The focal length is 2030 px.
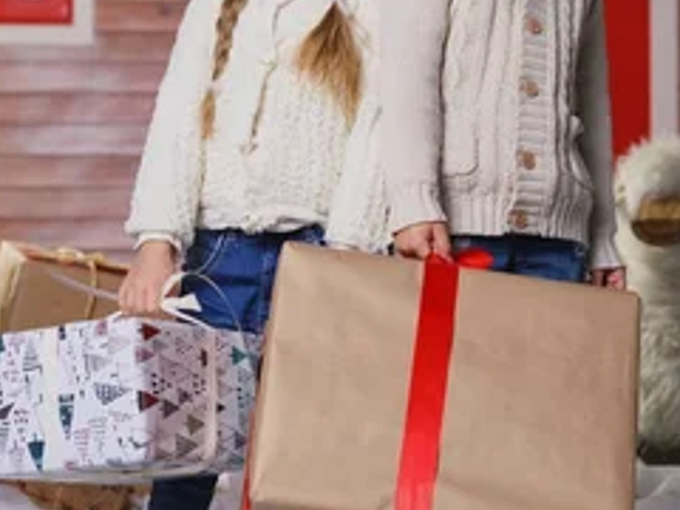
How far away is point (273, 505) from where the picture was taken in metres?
2.01

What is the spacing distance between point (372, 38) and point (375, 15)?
0.03 meters

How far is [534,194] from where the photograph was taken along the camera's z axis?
238 cm

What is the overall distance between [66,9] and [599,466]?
3678mm

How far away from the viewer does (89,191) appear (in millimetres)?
5549

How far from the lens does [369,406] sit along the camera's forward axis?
2.05 meters

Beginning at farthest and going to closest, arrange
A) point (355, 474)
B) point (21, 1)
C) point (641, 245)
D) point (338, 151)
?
1. point (21, 1)
2. point (641, 245)
3. point (338, 151)
4. point (355, 474)

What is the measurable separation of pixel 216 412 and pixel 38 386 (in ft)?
0.66

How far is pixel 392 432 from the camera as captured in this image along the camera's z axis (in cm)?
204

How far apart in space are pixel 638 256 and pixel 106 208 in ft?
7.90

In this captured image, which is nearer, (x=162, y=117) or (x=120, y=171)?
(x=162, y=117)

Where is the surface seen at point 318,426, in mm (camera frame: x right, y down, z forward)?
(-21, 171, 2039)

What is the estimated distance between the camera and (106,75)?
5.51 m

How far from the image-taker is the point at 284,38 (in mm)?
2574

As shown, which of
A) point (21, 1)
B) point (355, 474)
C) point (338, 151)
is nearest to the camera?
point (355, 474)

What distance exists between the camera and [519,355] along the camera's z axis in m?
2.09

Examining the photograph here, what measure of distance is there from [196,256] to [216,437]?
1.34 ft

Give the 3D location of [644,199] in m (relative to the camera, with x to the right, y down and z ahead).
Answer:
(0.51, -0.09, 3.39)

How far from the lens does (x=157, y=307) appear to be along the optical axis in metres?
2.43

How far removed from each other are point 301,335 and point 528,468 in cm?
26

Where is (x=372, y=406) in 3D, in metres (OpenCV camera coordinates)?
(0.03, 0.15, 2.05)

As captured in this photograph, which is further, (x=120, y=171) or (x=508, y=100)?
(x=120, y=171)
